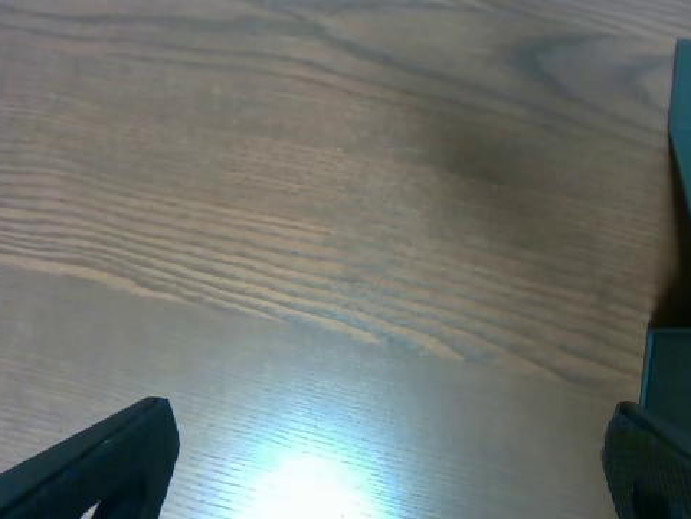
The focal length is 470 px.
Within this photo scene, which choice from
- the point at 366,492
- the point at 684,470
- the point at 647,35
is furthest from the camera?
the point at 647,35

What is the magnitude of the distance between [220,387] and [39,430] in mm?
142

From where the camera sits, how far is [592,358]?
0.337 m

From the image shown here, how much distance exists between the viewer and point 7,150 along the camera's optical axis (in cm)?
41.1

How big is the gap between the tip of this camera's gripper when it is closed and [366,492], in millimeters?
282

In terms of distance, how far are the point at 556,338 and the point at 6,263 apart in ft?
1.437

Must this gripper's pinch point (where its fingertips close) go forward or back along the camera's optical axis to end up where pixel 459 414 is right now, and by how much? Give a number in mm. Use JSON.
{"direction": "forward", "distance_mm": 247}

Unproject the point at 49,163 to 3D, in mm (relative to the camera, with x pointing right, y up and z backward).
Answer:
(-243, 79, -406)

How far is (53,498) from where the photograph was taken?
0.066 meters

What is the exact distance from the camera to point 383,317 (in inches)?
14.09

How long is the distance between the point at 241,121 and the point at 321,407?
0.237 meters

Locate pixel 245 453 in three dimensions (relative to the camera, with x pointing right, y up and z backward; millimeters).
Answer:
(-74, -144, -355)

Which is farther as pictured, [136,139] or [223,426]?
[136,139]

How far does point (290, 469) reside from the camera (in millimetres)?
350

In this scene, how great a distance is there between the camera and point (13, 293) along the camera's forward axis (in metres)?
0.392

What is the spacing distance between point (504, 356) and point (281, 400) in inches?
6.76

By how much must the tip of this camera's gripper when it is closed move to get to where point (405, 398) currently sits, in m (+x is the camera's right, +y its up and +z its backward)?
(0.038, -0.070, -0.253)

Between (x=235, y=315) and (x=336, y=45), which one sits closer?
(x=235, y=315)

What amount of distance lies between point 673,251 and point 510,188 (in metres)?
0.135

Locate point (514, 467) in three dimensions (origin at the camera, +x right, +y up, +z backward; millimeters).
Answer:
(124, -153, -332)

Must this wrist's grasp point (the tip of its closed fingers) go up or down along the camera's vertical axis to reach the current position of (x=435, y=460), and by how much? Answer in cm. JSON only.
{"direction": "down", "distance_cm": 11.4}

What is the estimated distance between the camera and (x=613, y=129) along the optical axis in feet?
1.179

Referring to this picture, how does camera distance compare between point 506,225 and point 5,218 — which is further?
point 5,218

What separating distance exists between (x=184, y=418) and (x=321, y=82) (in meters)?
0.287

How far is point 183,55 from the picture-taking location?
0.408 metres

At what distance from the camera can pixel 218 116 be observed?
0.396 m

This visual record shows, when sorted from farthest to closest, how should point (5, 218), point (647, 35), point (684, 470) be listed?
point (5, 218) > point (647, 35) > point (684, 470)
